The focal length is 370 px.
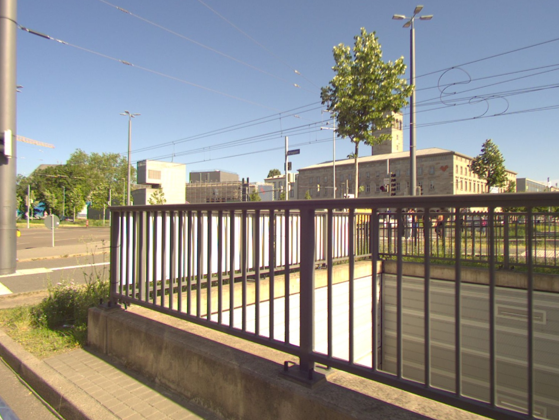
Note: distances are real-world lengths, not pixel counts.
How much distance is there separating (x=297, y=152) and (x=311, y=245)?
30.7ft

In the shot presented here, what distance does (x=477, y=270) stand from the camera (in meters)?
6.65

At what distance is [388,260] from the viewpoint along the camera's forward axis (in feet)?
25.5

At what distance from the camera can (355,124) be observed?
9.71 meters

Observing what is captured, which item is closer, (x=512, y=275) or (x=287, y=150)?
(x=512, y=275)

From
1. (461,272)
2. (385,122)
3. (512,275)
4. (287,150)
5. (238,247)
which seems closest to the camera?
(238,247)

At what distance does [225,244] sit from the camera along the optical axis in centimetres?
482

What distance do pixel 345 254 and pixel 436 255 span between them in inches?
116

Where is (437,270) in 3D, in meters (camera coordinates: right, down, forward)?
(3.01, 1.12, 7.10)

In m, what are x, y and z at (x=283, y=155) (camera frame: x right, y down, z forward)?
(0.16, -2.25, 15.66)

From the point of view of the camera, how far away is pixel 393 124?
31.6ft

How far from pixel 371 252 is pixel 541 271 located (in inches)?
115

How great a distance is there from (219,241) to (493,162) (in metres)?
21.2

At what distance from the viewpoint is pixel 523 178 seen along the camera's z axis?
1434 mm

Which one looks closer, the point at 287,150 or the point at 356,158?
the point at 356,158

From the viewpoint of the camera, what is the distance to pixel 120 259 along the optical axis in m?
11.4

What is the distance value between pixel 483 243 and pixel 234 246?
16.2m

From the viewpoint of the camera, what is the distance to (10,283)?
7513 mm

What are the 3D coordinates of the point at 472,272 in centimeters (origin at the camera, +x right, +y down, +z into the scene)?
(349, 109, 672)

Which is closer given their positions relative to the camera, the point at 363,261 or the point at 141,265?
the point at 363,261

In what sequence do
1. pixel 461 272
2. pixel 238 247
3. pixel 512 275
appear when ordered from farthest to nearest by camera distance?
pixel 461 272 > pixel 512 275 > pixel 238 247

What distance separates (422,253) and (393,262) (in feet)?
4.95

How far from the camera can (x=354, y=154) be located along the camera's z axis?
9726 millimetres
